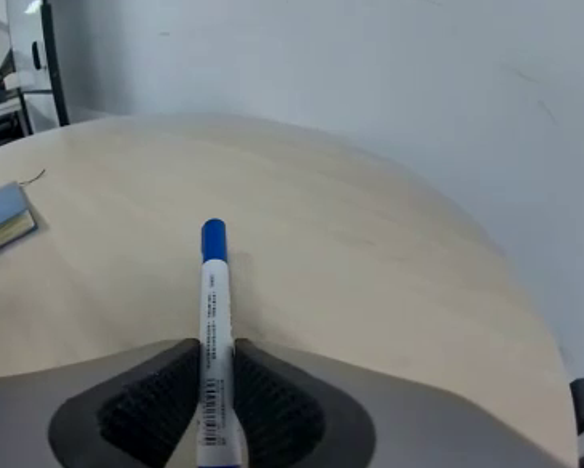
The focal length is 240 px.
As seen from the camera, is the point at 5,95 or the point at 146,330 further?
the point at 5,95

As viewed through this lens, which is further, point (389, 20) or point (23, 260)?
point (389, 20)

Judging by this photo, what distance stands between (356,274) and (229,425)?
15.6cm

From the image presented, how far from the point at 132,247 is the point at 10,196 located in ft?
0.665

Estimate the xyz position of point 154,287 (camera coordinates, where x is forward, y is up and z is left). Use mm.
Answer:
(153, -41, 96)

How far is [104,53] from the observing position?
75.5cm

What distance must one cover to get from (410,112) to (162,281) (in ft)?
1.872

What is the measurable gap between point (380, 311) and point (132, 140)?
0.490m

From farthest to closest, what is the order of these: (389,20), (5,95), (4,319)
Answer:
1. (5,95)
2. (389,20)
3. (4,319)

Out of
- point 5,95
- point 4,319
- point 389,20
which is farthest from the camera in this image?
point 5,95

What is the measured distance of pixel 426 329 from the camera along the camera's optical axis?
187 mm

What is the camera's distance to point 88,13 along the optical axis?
25.67 inches

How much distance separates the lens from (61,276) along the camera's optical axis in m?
0.130

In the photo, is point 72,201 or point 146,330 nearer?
point 146,330

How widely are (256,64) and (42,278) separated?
0.676 m

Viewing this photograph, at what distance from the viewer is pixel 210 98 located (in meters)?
0.678

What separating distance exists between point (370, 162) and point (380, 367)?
405 millimetres

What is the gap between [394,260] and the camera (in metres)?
0.246

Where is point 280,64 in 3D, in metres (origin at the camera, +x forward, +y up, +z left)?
(0.546, 0.427, 0.005)

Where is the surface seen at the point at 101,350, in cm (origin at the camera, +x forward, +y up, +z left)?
(10.7, -7.4, 10.7)

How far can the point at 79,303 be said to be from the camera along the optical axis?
12.1 cm

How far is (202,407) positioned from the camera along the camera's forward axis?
9.3cm

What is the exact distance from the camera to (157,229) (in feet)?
0.660
